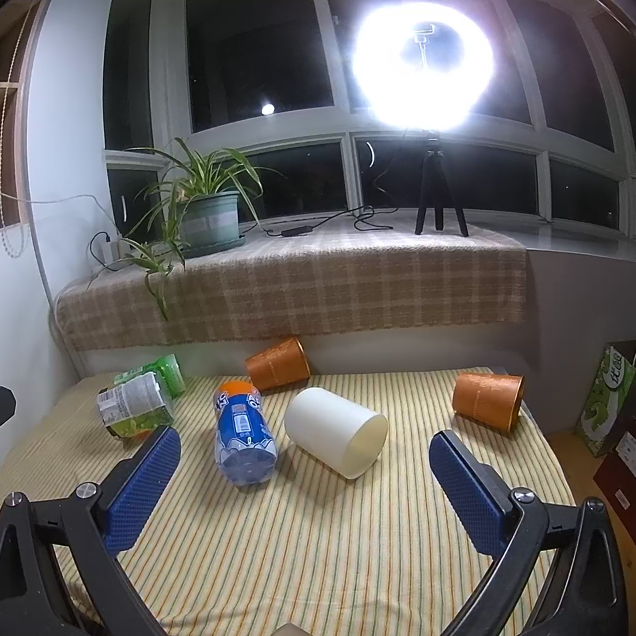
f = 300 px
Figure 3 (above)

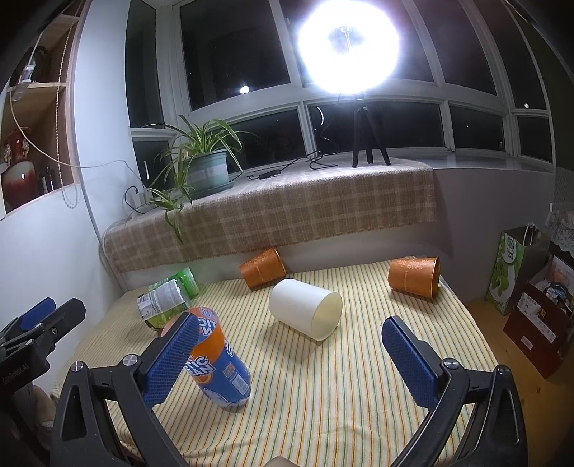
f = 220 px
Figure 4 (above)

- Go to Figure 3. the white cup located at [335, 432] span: 11.2 cm
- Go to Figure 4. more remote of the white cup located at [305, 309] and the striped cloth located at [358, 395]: the white cup
